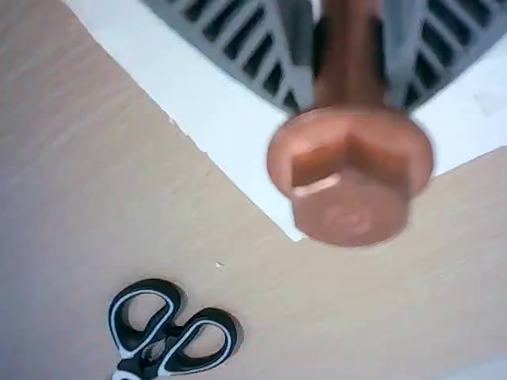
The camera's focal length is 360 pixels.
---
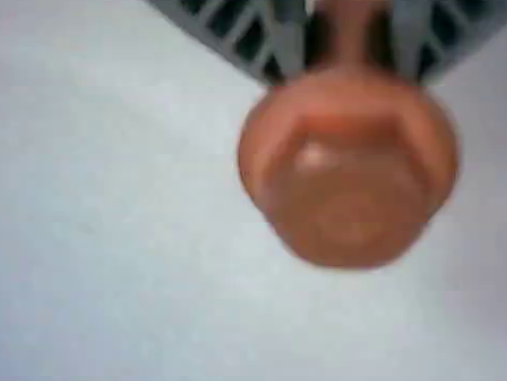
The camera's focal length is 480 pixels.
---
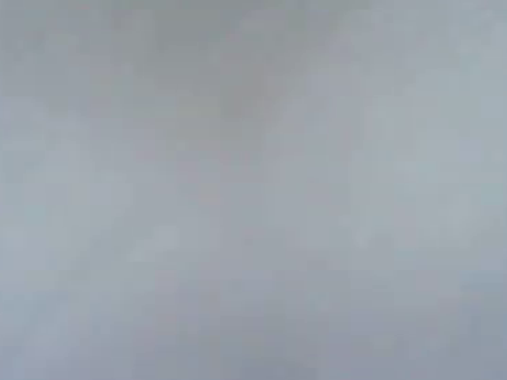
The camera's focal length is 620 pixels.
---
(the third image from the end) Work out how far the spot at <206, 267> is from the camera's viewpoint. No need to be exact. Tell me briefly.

Somewhere near 0.24 m.

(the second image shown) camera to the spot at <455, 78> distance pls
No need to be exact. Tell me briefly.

Somewhere near 0.14 m.

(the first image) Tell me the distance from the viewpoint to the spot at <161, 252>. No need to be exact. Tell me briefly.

That's 0.24 m.

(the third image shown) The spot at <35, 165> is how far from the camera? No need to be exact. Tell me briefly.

About 0.26 m.

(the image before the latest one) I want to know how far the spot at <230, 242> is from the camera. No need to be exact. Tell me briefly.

The camera is 0.16 m from the spot at <230, 242>.

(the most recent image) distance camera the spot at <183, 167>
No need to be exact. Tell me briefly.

It's about 0.27 m away.

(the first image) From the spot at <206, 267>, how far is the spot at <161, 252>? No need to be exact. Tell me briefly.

Roughly 0.03 m in a straight line.

